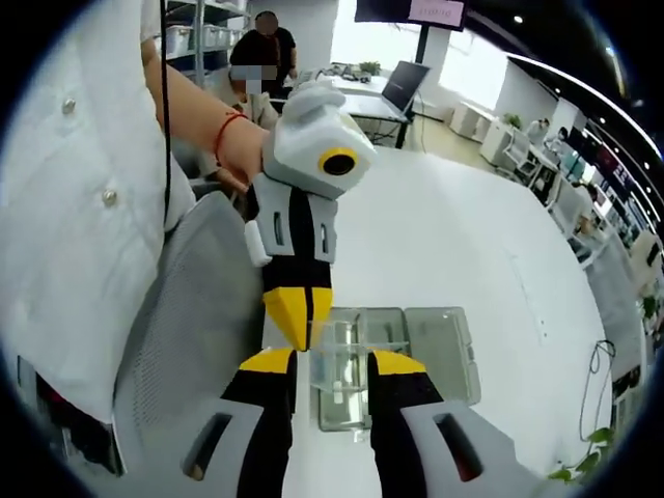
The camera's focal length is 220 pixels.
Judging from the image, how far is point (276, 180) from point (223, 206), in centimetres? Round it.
16 cm.
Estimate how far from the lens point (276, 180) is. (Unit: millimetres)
157 mm.
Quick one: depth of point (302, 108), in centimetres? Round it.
13 cm.
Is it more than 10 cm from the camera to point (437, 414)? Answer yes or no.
No.
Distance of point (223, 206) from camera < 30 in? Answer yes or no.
Yes.
